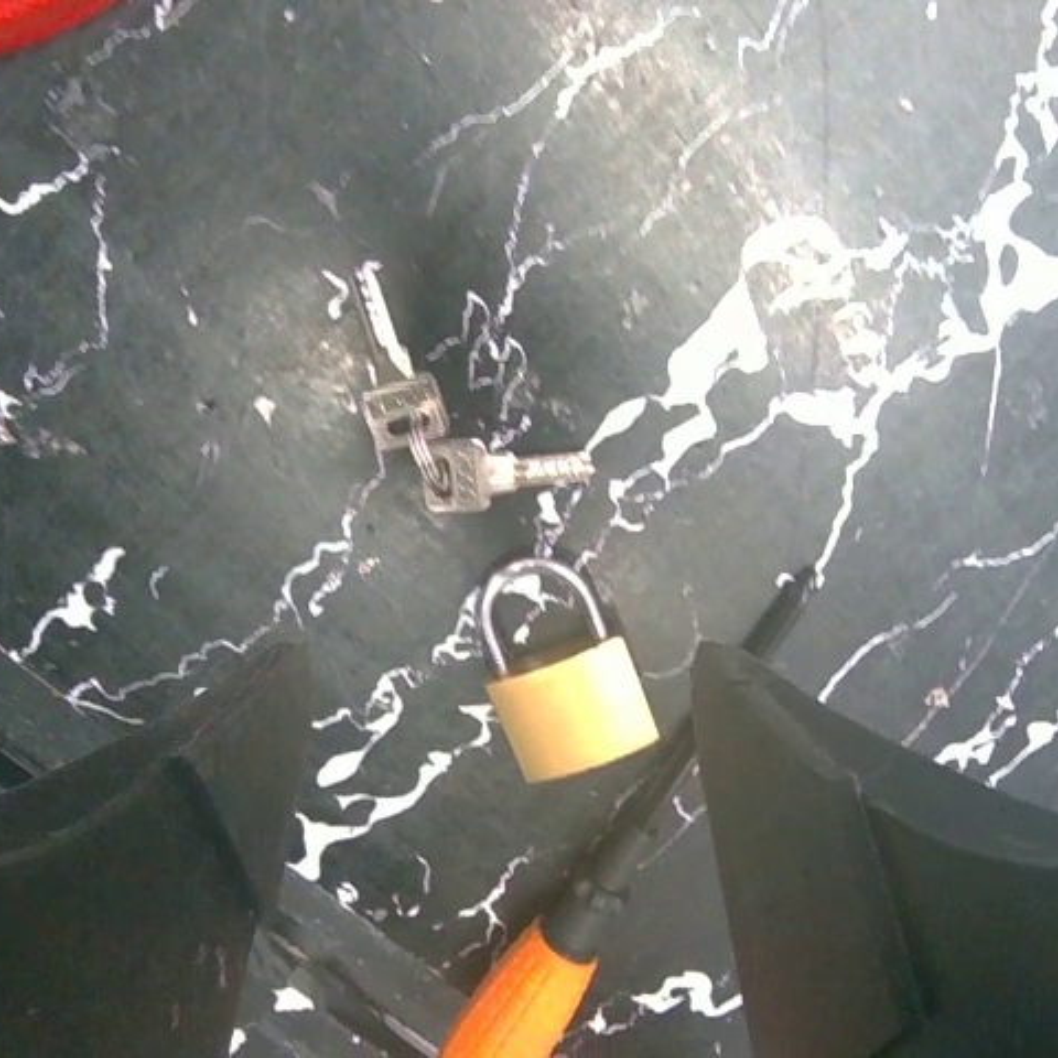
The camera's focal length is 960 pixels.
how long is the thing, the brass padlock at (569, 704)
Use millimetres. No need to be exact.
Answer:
~56 millimeters
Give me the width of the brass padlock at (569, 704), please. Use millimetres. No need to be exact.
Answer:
~36 millimeters
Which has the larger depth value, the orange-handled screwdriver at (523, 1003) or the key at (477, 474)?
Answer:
the orange-handled screwdriver
